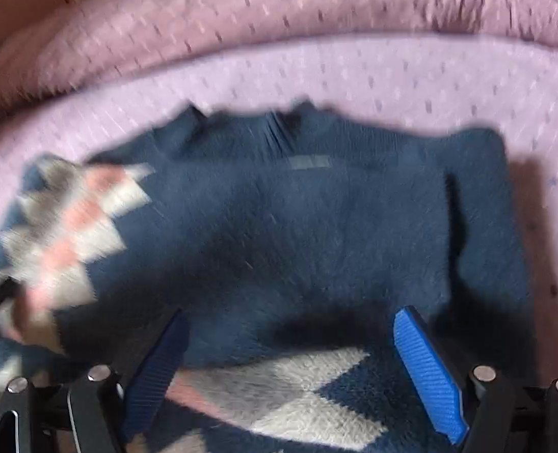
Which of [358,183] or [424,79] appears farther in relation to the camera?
[424,79]

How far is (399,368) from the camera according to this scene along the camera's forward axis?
4.76 inches

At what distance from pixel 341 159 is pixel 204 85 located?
0.257 m

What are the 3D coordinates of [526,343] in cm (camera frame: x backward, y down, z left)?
(-11.0, 5.8, -12.0)

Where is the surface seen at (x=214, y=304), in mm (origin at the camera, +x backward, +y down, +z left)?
(-157, 40, 33)

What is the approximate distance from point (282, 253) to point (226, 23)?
1.366ft

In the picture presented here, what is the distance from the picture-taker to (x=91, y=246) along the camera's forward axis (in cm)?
19.9

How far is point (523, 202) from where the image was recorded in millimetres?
192

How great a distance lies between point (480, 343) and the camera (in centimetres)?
12.0

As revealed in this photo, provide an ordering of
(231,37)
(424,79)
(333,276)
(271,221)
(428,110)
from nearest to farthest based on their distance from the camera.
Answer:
(333,276) < (271,221) < (428,110) < (424,79) < (231,37)

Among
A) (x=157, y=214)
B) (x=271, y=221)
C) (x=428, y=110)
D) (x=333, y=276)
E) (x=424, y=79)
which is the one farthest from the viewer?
(x=424, y=79)

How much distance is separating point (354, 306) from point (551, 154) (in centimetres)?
26.1

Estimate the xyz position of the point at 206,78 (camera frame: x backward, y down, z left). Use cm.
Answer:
(-39.2, -20.4, 10.1)

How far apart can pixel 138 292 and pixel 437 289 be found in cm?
16.3

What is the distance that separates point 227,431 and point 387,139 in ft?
0.741

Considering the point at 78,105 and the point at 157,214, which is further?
the point at 78,105

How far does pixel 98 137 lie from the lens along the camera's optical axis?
1.171 ft

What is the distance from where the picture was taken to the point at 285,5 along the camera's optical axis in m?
0.390

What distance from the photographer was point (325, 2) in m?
0.384

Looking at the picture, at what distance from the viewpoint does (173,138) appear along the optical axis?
11.10 inches

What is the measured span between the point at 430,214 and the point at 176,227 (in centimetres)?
15.1

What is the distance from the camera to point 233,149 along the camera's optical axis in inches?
10.28

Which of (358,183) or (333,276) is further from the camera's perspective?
(358,183)
